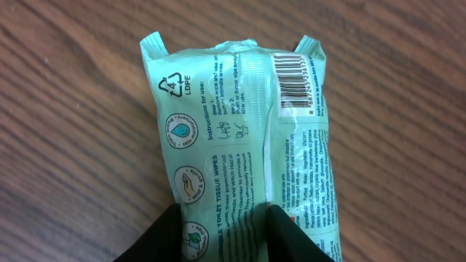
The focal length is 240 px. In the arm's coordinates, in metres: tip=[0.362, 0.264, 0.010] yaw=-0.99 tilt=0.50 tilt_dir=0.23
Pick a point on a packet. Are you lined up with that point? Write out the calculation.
Packet: pixel (243, 117)
Spot straight below the gripper: (230, 216)
Offset right in the picture ≈ 0.003 m
Offset up in the picture ≈ 0.040 m
Picture right, in the arm's axes = (cos(yaw), sin(yaw)) = (cos(-0.99), sin(-0.99)) = (0.549, -0.836)
Picture up, in the arm's axes = (-sin(yaw), cos(yaw)) = (0.836, 0.549)
Move = offset right · picture right + offset up · picture up = 0.003 · (0.549, -0.836) + 0.040 · (0.836, 0.549) = (0.035, 0.019) m
Goal = tip + move = (0.362, 0.264) + (0.035, 0.019) = (0.397, 0.283) m
Distance to move = √(0.035² + 0.019²) = 0.040 m
Lined up (within 0.02 m)? 0.040 ≥ 0.02, so no
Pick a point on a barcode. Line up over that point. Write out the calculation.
Barcode: pixel (295, 89)
Spot straight below the gripper: (230, 216)
Offset right in the picture ≈ 0.025 m
Offset up in the picture ≈ 0.052 m
Picture right, in the arm's axes = (cos(yaw), sin(yaw)) = (cos(-0.99), sin(-0.99)) = (0.549, -0.836)
Picture up, in the arm's axes = (-sin(yaw), cos(yaw)) = (0.836, 0.549)
Move = offset right · picture right + offset up · picture up = 0.025 · (0.549, -0.836) + 0.052 · (0.836, 0.549) = (0.057, 0.008) m
Goal = tip + move = (0.362, 0.264) + (0.057, 0.008) = (0.419, 0.272) m
Distance to move = √(0.057² + 0.008²) = 0.058 m
Lined up to begin with (within 0.02 m)? 0.058 ≥ 0.02, so no
